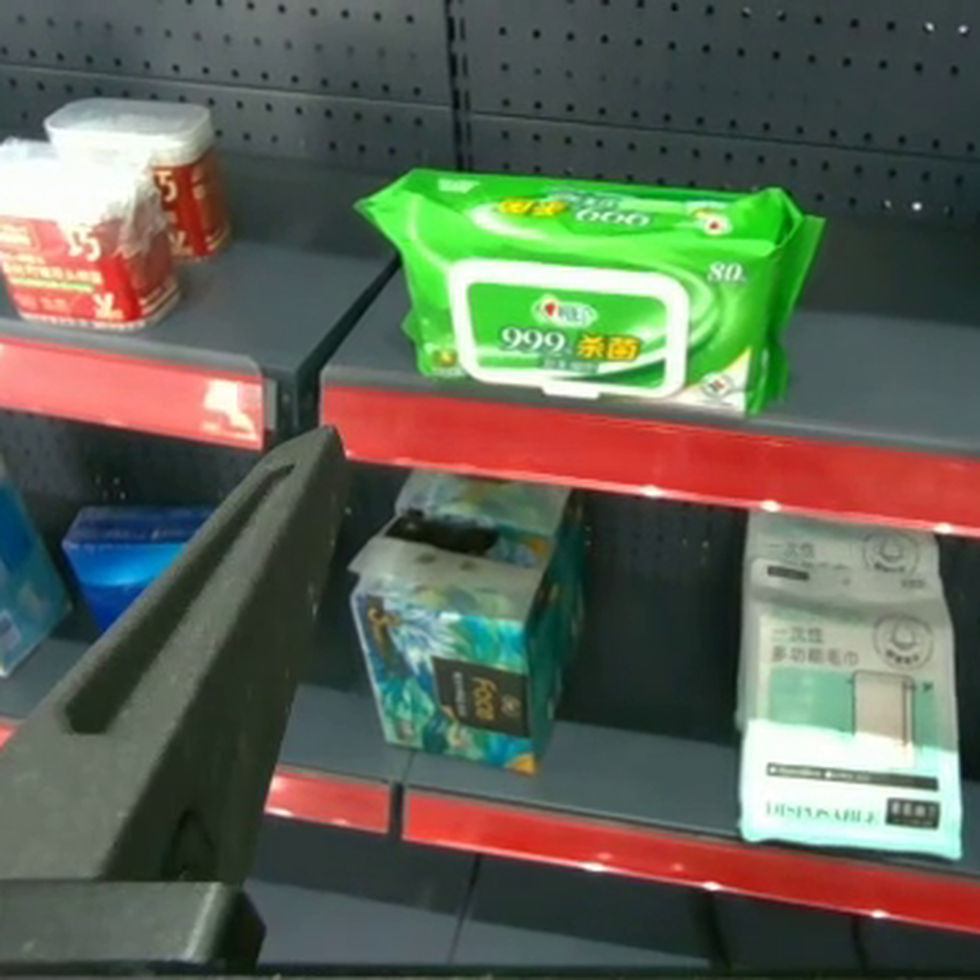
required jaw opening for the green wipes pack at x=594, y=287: 0.10 metres
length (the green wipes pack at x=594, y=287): 0.19 metres
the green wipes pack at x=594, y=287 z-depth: 0.41 metres
